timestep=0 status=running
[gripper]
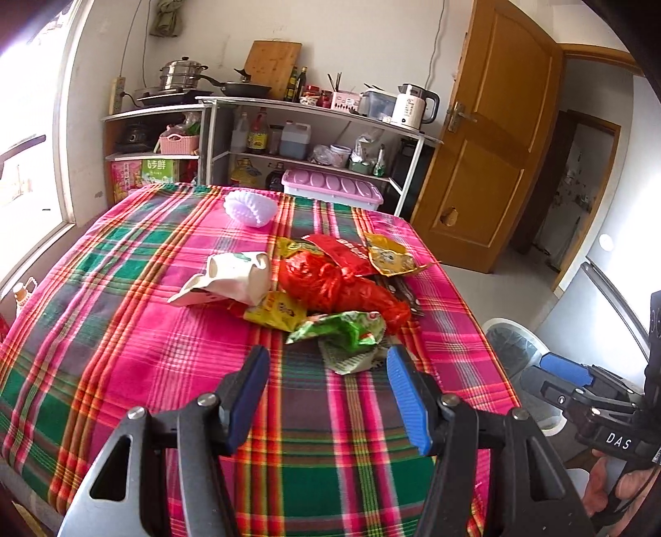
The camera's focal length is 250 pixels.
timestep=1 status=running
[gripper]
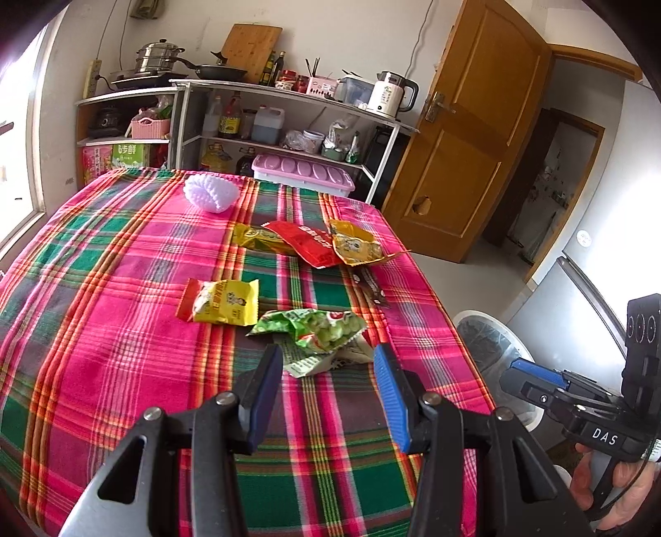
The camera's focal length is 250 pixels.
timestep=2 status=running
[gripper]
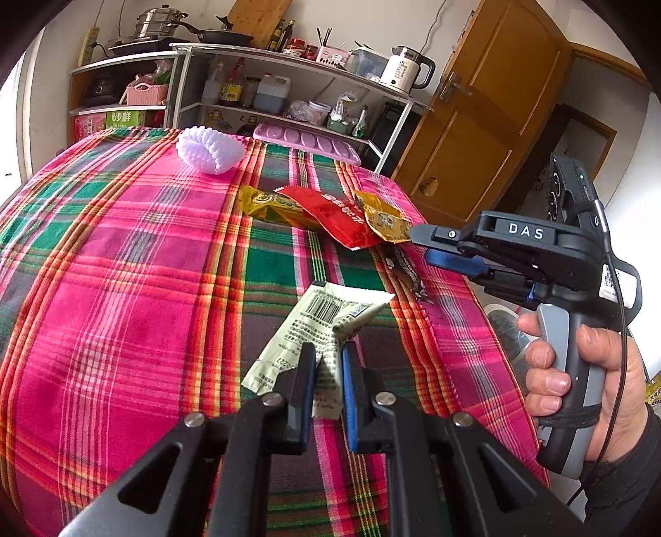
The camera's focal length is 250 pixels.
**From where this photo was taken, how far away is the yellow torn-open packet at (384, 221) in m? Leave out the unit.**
0.235

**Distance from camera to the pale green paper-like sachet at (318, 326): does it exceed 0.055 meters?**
yes

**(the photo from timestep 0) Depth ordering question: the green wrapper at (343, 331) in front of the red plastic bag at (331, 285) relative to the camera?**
yes

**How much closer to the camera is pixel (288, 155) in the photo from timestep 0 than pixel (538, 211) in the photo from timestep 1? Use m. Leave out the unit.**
1.089

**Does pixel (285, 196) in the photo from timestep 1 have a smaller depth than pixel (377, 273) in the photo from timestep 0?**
no

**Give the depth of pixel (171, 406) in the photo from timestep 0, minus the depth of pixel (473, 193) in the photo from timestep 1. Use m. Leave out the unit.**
-1.205

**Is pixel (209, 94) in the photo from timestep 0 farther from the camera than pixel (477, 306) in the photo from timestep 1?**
no

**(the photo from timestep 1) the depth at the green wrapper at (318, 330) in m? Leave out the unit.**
0.178

